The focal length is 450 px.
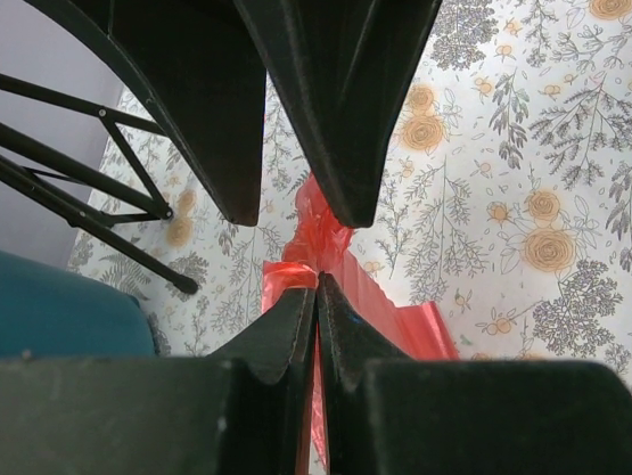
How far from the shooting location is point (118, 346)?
17.65 inches

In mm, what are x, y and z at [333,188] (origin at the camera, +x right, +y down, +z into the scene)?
(5, -14, 126)

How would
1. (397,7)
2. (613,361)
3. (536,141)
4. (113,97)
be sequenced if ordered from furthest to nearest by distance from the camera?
(113,97), (536,141), (613,361), (397,7)

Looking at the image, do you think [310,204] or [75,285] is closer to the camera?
[310,204]

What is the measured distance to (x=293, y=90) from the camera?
113mm

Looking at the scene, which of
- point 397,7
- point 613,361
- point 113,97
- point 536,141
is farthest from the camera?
point 113,97

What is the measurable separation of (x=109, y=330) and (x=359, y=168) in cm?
39.9

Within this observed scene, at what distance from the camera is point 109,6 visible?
138 millimetres

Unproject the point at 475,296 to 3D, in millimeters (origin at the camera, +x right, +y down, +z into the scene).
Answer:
(144, 53, 402)

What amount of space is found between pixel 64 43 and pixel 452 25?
1.712 feet

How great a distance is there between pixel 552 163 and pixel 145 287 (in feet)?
1.55

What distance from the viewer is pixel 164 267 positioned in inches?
19.15

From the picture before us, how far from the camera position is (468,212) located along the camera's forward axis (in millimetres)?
426

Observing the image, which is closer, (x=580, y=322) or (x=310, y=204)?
(x=310, y=204)

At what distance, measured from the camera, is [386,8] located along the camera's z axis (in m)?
0.13

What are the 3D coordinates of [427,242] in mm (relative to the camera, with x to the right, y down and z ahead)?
(109, 4, 434)

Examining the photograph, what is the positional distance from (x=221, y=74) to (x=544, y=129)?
36.1 centimetres

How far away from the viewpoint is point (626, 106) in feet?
1.30

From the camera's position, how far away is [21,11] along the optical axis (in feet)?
1.84

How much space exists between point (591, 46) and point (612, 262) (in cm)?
21.6

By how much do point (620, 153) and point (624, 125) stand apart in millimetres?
27

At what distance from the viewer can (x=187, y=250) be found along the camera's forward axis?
0.55 metres

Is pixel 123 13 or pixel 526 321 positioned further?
pixel 526 321
